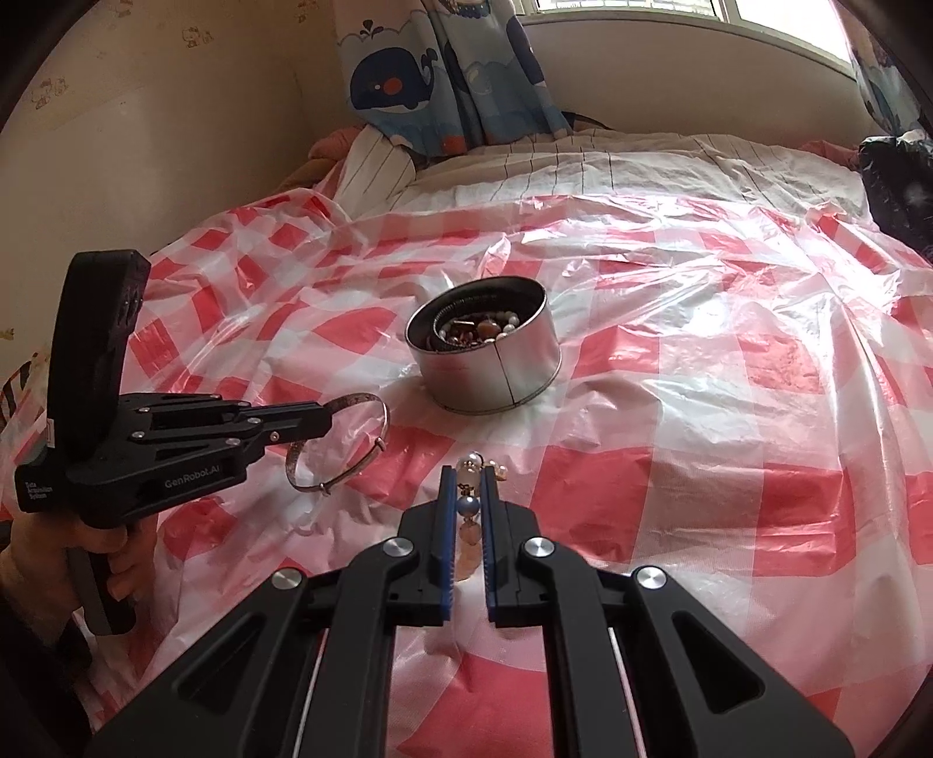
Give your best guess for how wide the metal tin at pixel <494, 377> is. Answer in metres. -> 0.09 meters
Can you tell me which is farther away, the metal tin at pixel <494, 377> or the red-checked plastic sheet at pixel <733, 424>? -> the metal tin
